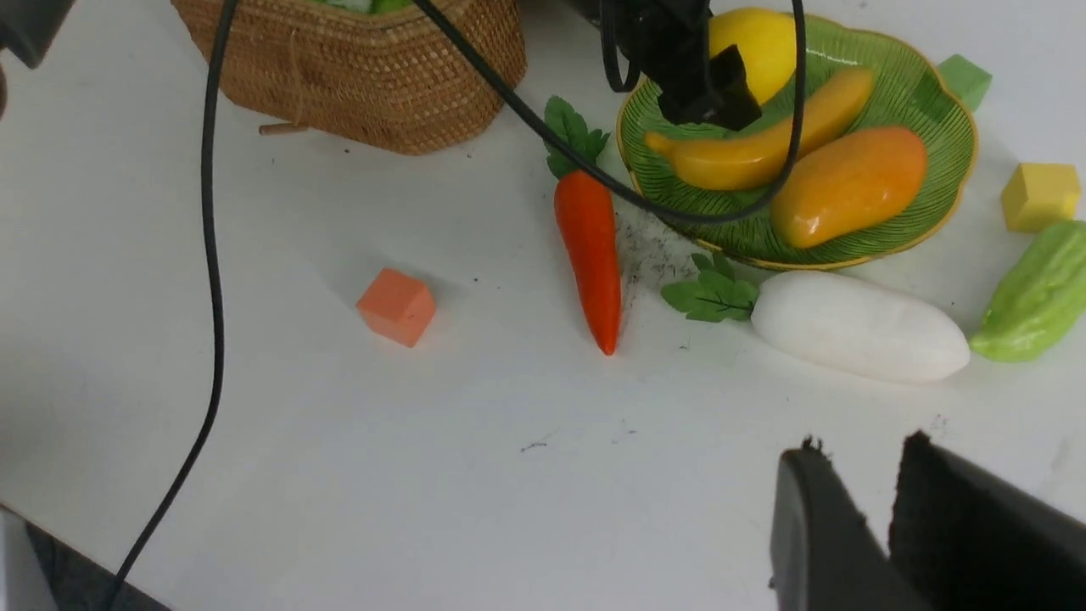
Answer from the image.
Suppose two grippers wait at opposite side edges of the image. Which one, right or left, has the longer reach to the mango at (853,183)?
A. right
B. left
B
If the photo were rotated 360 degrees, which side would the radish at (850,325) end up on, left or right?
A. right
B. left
A
